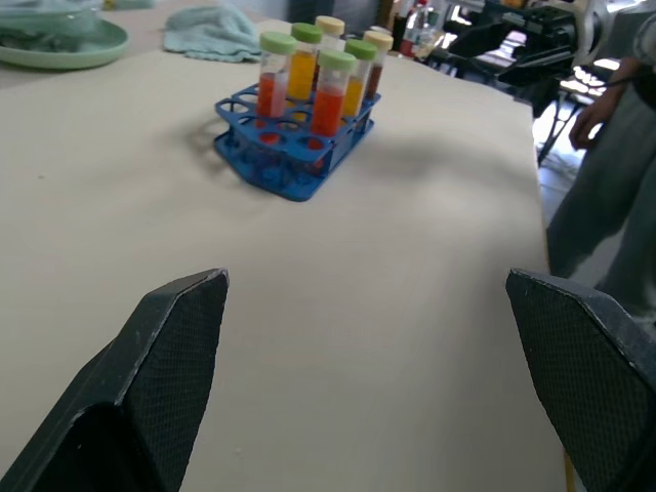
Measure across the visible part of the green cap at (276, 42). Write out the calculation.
Real span ≈ 3.2 cm
Opposite edges: (260, 39), (294, 47)
Span in the image = √((294 − 260)² + (47 − 39)²) = 35 px
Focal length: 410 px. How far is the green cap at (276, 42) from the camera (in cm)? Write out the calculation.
Distance from the camera = focal length × real span ÷ span in the image = 410 × 3.2 ÷ 35 = 37.5 cm
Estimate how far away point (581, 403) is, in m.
0.07
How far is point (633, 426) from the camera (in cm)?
6.1
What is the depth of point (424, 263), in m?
0.35
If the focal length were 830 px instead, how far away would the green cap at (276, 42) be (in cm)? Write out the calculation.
Distance from the camera = focal length × real span ÷ span in the image = 830 × 3.2 ÷ 35 = 75.9 cm
